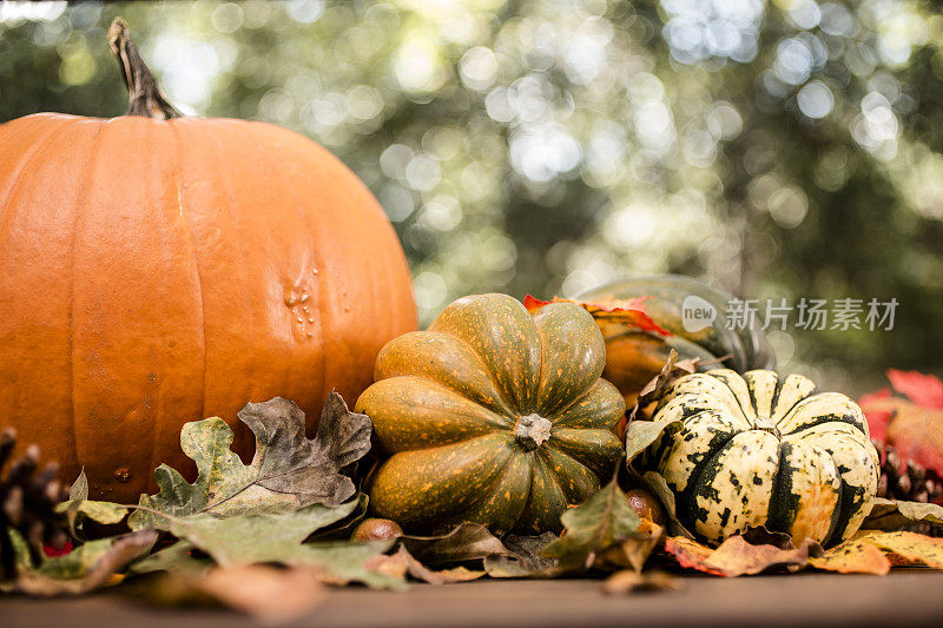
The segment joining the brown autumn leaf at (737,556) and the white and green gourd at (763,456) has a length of 5 centimeters.
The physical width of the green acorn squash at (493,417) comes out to 12 centimeters.
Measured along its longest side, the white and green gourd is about 10 centimeters.
